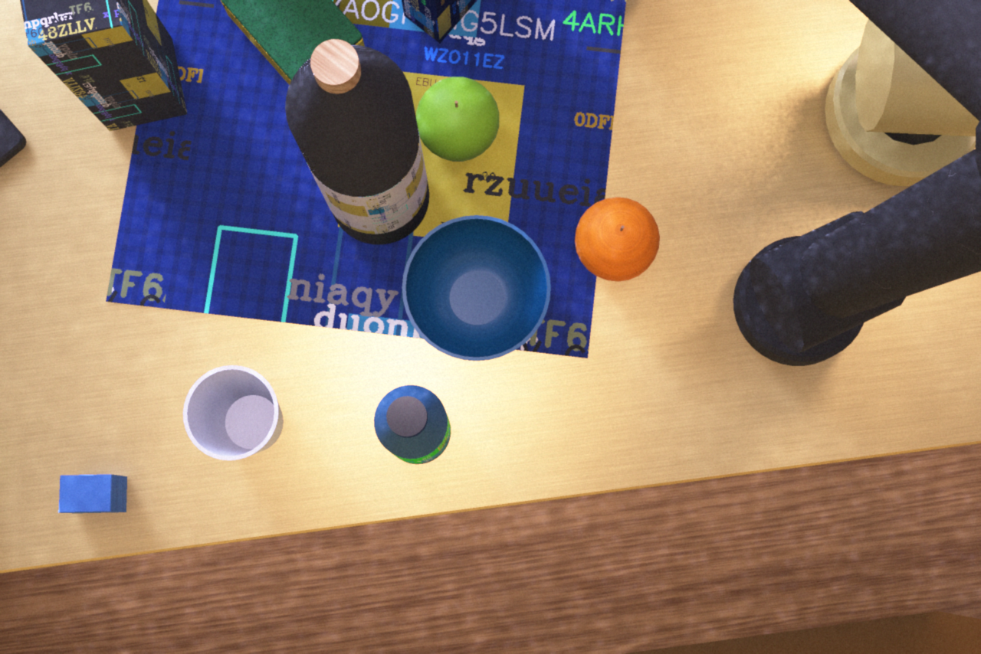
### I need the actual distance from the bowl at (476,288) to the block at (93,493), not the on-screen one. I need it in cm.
35.9 cm

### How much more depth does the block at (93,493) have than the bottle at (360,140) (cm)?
17.0 cm

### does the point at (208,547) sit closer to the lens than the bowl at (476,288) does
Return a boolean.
False

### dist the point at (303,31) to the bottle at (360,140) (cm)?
28.1 cm

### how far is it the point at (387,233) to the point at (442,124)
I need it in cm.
10.3 cm

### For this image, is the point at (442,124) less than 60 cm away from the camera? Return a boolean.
False

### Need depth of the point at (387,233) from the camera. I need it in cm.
102.3 cm

